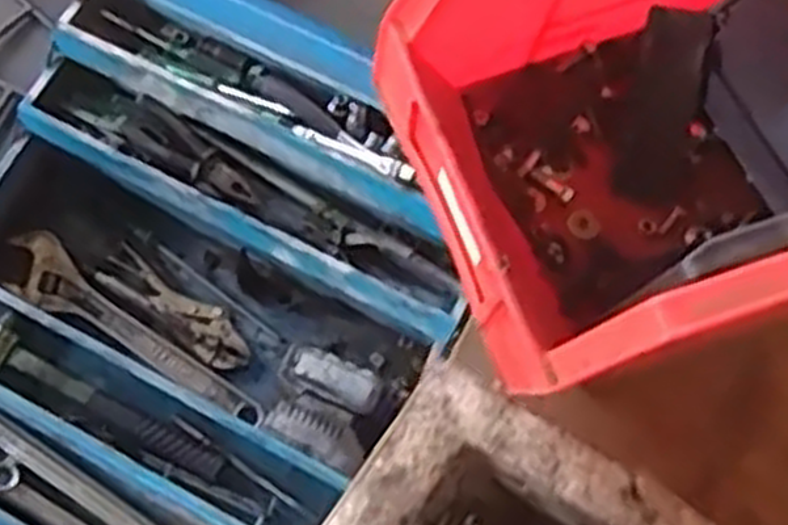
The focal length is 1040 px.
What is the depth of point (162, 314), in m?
1.19
